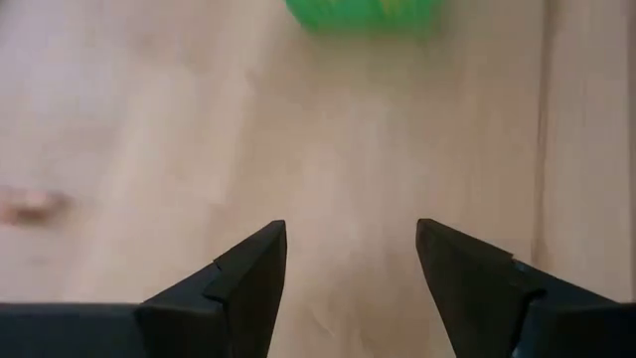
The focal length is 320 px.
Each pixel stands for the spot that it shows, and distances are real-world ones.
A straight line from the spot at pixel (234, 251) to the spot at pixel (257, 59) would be 0.186 metres long.
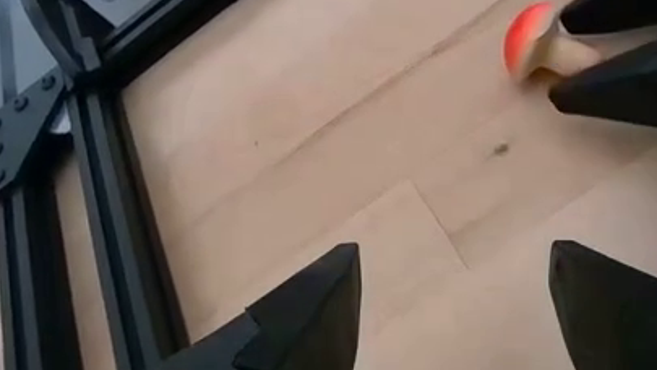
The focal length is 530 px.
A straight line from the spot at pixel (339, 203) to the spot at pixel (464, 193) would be 0.053 metres long.
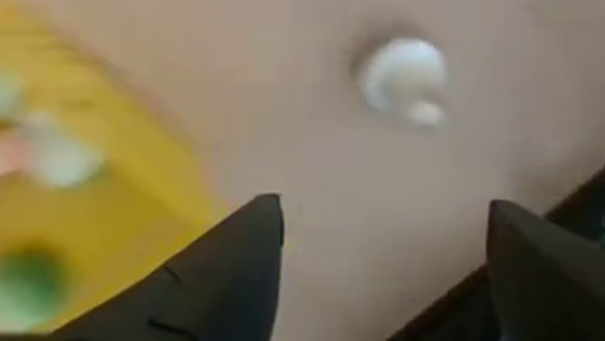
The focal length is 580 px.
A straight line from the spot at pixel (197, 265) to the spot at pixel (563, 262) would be 0.049 metres long.
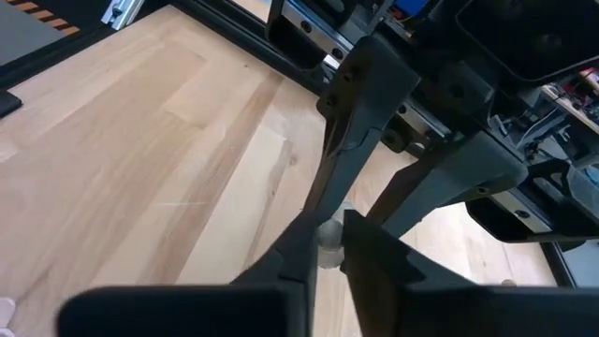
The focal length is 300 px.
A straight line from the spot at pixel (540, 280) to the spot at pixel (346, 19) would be 0.538 metres long.
